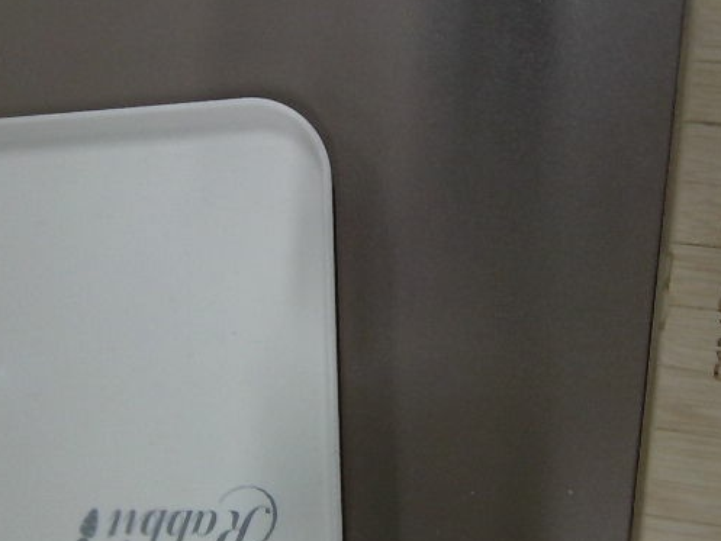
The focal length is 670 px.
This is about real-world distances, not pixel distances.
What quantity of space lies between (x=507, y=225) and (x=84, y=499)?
0.209 meters

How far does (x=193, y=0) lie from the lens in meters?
0.290

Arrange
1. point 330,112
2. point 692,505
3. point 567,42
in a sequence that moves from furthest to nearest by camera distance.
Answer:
1. point 330,112
2. point 567,42
3. point 692,505

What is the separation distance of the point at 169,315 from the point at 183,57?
11.0 centimetres

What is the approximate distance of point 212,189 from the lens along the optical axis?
28.4 centimetres

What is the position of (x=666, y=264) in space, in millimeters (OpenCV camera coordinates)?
(111, -2, 237)

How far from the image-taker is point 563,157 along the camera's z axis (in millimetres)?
254

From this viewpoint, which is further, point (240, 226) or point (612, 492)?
point (240, 226)

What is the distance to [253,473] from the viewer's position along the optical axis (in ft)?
0.909

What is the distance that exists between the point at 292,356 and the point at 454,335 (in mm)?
66

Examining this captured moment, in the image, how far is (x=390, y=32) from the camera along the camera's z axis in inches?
10.65

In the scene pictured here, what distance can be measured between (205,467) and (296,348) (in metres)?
0.062

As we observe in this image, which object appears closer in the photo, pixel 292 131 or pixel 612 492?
pixel 612 492

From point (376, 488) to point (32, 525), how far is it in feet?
0.489

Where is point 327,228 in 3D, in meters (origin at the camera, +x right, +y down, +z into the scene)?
(-0.013, -0.017, 0.273)

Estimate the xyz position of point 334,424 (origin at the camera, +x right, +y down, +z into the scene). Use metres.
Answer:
(-0.010, 0.061, 0.269)

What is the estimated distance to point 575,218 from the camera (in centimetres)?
25.2

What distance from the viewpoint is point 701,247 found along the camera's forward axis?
0.233 meters

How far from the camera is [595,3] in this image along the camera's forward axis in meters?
0.253

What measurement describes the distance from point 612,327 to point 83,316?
0.714 feet

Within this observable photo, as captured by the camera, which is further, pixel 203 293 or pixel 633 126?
pixel 203 293

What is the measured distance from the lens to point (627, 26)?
250mm

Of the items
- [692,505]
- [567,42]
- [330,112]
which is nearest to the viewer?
[692,505]
